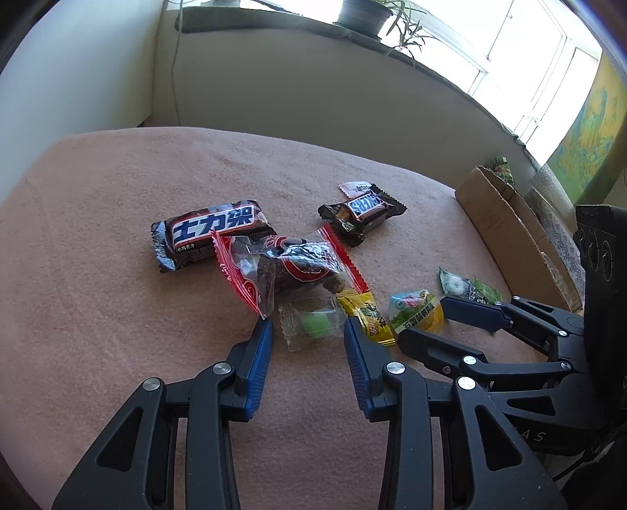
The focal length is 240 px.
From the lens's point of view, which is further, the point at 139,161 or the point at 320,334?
the point at 139,161

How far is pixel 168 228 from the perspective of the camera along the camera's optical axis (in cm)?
12.4

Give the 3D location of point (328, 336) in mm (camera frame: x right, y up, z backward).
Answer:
(11, -41, -128)

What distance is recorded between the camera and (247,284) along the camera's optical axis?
4.31 inches

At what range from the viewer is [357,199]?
188 millimetres

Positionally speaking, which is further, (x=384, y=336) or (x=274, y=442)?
(x=384, y=336)

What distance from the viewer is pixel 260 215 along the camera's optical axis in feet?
0.476

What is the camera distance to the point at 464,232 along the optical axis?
0.256m

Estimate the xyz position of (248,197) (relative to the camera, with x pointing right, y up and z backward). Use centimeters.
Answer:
(-4.7, 4.9, -17.9)

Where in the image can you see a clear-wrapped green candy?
(314, 325)

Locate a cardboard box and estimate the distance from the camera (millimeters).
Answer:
(510,232), 212 millimeters

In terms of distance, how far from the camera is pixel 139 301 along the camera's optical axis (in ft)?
0.352

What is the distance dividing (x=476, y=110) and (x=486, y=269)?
70.1 cm

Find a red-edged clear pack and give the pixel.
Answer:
(290, 267)

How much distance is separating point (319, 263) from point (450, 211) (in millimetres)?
241

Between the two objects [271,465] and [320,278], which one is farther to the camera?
[320,278]

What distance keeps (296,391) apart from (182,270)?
92 millimetres

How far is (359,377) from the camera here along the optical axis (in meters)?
0.081

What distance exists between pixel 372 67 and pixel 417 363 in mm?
663

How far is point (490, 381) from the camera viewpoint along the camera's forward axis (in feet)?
0.252
